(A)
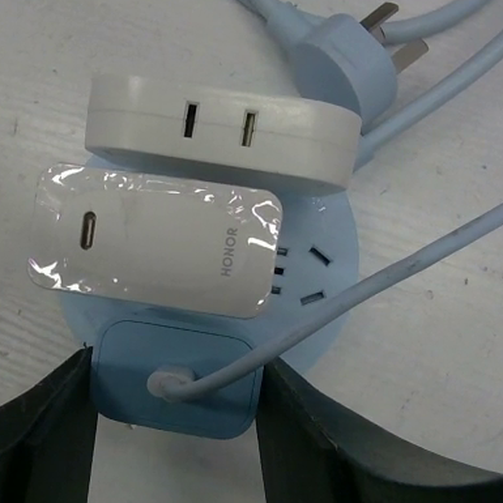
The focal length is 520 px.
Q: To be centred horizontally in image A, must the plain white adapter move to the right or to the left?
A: Right.
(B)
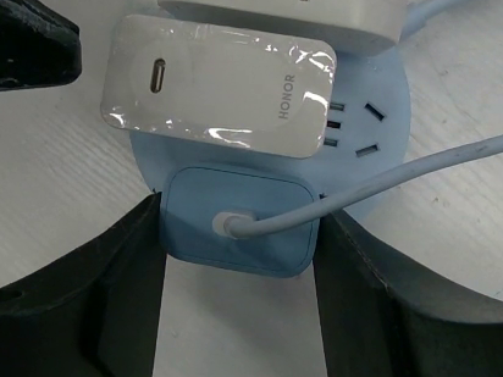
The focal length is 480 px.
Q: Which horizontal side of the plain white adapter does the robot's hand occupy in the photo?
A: Left.
